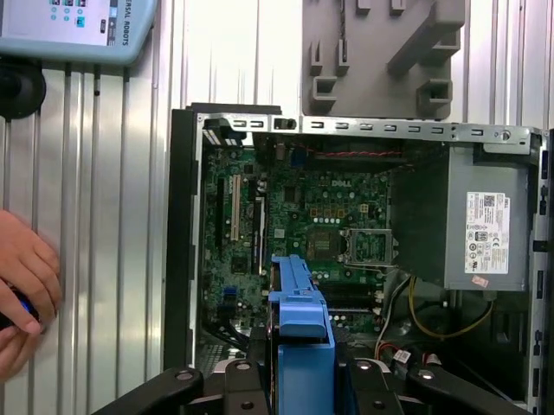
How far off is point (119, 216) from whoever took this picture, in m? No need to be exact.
0.48 m

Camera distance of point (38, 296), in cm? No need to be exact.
44 cm

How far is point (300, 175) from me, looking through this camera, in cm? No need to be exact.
46 cm

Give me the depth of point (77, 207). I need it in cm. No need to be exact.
48 cm

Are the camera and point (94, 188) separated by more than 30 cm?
Yes

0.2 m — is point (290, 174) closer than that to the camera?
No

